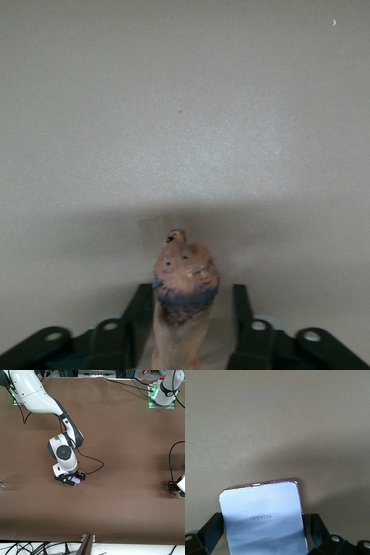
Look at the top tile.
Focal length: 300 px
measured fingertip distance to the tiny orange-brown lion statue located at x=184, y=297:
2.6 cm
